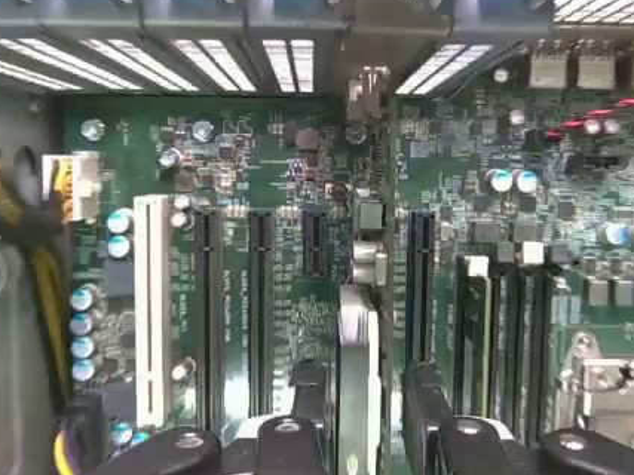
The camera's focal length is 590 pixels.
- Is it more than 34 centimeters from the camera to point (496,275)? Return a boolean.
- False
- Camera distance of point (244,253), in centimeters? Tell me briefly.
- The camera is separated from point (244,253) by 22.8 centimeters.
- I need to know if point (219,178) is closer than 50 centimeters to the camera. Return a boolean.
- True
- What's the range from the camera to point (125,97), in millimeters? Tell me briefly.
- The distance from the camera to point (125,97) is 222 millimeters.
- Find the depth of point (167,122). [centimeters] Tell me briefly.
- Point (167,122) is at a depth of 22.3 centimeters.
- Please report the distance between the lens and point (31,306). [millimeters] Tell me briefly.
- Point (31,306) sits 215 millimeters from the camera.
